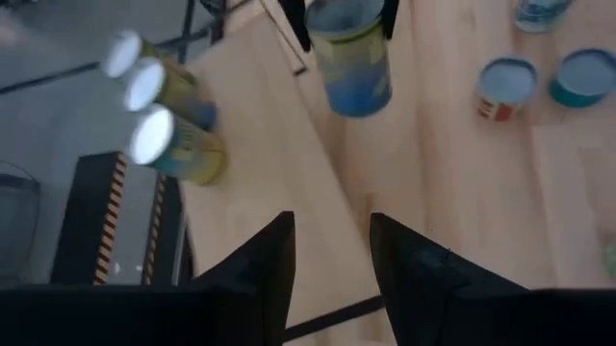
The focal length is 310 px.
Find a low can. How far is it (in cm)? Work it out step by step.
Position in the image: (507, 77)
Edge pixels: (507, 57), (507, 119)
Apparent size = 119 - 57 = 62 px
Physical size: about 7.9 cm
Depth = focal length * physical size / apparent size = 310 * 7.9 / 62 = 39.5 cm
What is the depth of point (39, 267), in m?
2.008
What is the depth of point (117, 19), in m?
2.562
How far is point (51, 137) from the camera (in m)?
2.410
